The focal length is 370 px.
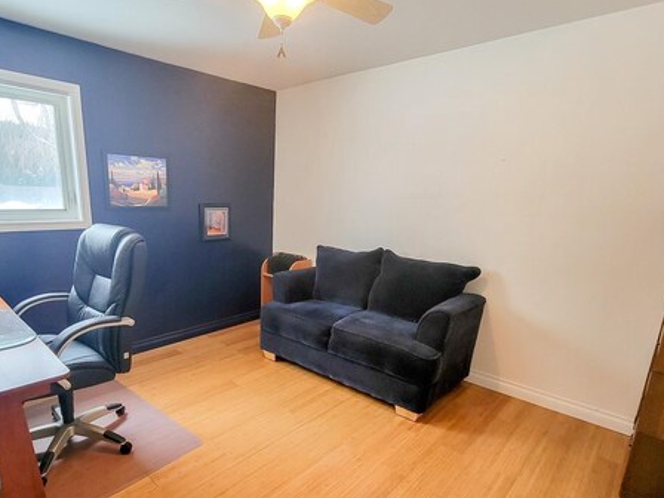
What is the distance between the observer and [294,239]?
4012 millimetres

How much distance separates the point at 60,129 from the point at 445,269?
293 centimetres

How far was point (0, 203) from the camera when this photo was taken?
2261mm

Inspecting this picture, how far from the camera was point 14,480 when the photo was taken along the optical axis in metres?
1.14

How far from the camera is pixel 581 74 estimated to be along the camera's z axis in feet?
8.30

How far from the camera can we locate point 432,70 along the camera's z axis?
9.97 ft

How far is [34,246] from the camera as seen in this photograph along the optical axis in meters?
2.35

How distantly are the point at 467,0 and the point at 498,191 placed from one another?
1.16 m

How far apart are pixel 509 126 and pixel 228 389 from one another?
2596 millimetres

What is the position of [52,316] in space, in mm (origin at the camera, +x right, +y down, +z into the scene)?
(-2044, 489, 2425)

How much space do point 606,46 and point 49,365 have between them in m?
3.20

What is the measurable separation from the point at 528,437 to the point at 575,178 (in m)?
1.58

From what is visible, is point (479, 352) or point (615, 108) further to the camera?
point (479, 352)

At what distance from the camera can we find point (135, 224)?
9.58ft

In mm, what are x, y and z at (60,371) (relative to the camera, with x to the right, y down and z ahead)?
(-980, 438, 1177)

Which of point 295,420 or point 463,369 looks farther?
point 463,369

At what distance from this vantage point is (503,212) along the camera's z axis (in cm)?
279

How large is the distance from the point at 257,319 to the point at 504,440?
2.63 meters

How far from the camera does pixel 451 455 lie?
204 centimetres

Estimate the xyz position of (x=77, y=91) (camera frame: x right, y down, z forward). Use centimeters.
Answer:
(-181, -111, 255)
